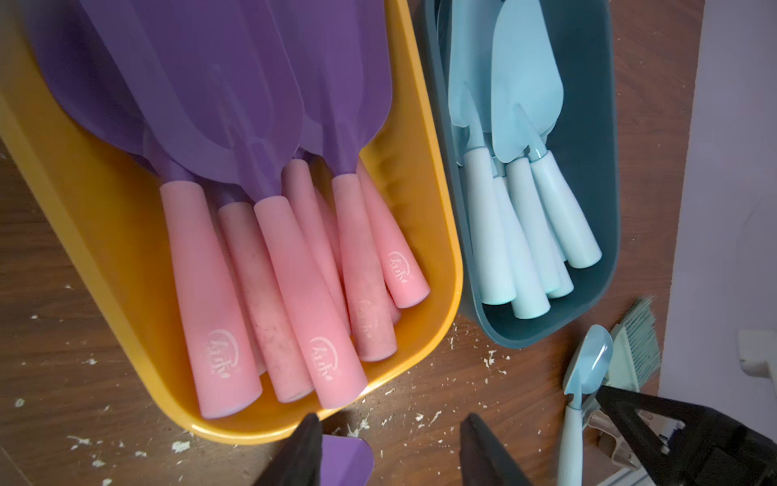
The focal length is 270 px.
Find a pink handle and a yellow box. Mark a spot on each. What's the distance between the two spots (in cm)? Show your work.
Pink handle: at (228, 385), depth ≈ 12.6 cm
Yellow box: at (95, 195), depth ≈ 11.8 cm
Offset across the image ≈ 9.7 cm
Depth offset = 12.6 - 11.8 = 0.8 cm
Total distance = √(offset across the image² + depth offset²) = √(9.7² + 0.8²) = 9.7 cm
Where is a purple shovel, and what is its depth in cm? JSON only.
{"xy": [200, 59], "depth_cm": 12.7}
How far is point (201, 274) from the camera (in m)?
0.129
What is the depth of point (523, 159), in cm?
22.1
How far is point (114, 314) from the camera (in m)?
0.105
